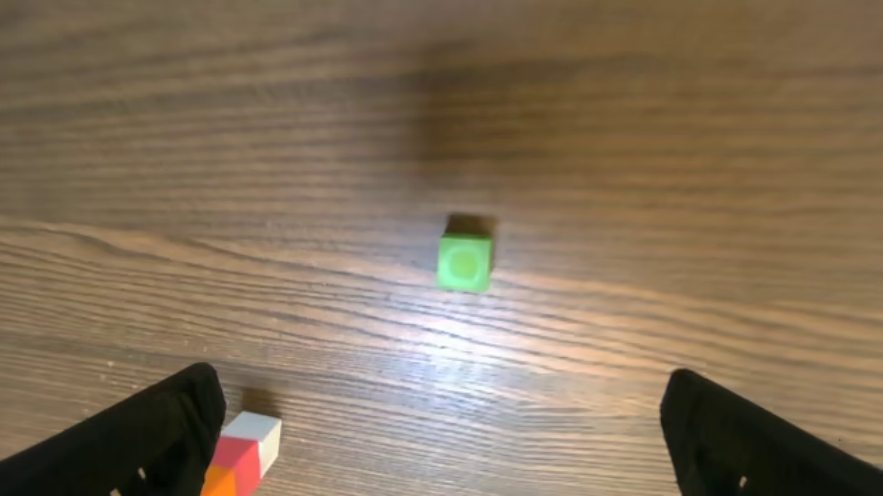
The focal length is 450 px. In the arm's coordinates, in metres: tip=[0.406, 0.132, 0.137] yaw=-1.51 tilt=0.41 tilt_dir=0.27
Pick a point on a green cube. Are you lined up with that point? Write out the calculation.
Green cube: pixel (464, 259)
Where the gripper would land: (465, 292)
Error right in the image ≈ -0.001 m
Error up in the image ≈ 0.016 m
Image right, in the arm's axes = (cos(yaw), sin(yaw)) = (cos(-1.51), sin(-1.51)) = (0.061, -0.998)
Image up, in the arm's axes = (-sin(yaw), cos(yaw)) = (0.998, 0.061)
Move = error right × image right + error up × image up = -0.001 × (0.061, -0.998) + 0.016 × (0.998, 0.061) = (0.016, 0.002) m
New position = tip + move = (0.406, 0.132) + (0.016, 0.002) = (0.422, 0.134) m
Distance to move = √(0.016² + 0.002²) = 0.016 m
Lined up (within 0.02 m)? 0.016 < 0.02, so yes
